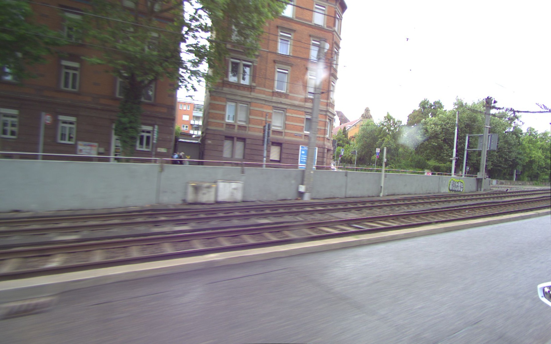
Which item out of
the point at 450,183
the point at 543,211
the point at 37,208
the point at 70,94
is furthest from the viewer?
the point at 450,183

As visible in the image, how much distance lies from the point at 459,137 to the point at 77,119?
167 feet

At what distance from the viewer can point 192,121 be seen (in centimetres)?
7881

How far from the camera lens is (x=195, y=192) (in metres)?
11.5

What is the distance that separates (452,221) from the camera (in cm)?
833

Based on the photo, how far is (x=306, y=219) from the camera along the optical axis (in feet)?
30.6

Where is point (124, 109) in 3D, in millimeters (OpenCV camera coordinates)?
(-9481, -3882, 17565)

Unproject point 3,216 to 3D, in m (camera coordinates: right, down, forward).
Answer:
(-7.97, 1.17, 8.20)

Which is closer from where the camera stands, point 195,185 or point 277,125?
point 195,185

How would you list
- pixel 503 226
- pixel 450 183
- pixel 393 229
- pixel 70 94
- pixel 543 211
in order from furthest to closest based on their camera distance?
pixel 450 183 > pixel 70 94 > pixel 543 211 > pixel 503 226 > pixel 393 229

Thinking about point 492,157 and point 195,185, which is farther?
point 492,157

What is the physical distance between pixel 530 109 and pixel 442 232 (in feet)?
76.5

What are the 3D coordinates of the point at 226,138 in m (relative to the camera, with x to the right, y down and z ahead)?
(-4.50, -3.02, 25.00)

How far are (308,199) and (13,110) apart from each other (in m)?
21.8

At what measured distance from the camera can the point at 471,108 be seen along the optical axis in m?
44.3

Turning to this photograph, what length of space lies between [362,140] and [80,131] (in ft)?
150

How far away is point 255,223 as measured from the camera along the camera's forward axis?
856cm

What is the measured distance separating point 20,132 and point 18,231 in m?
18.5

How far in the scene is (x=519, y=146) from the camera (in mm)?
56446

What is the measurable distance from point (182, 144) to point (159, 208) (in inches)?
912

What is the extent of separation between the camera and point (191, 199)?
11.4 meters

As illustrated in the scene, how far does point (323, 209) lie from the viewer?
10944mm

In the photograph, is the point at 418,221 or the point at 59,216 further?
the point at 418,221
